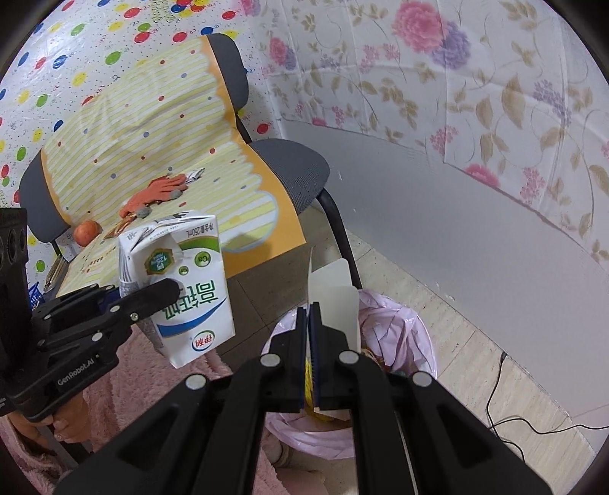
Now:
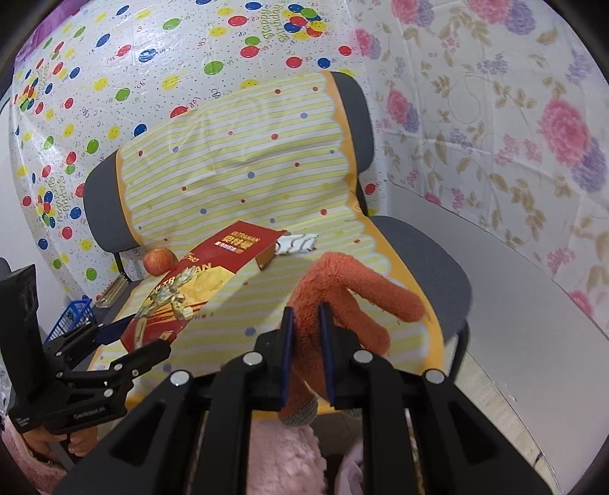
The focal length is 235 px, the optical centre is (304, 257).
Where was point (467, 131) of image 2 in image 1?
[333, 54]
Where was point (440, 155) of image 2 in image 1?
[316, 81]
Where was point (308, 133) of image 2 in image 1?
[188, 88]
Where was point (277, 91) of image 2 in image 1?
[162, 62]
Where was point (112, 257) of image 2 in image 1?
[51, 245]
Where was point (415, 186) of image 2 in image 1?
[303, 115]
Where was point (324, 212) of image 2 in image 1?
[212, 151]
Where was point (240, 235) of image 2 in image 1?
moved
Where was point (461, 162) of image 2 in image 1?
[333, 82]
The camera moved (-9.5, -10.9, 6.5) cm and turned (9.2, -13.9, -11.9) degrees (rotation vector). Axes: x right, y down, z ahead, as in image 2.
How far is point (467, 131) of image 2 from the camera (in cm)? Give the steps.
Match in image 1: (333, 54)
Lens distortion: too large to triangulate
Estimated depth ~ 36.6 cm
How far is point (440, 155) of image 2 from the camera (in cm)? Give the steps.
Match in image 1: (316, 81)
Lens distortion: too large to triangulate
Estimated depth ~ 48.5 cm
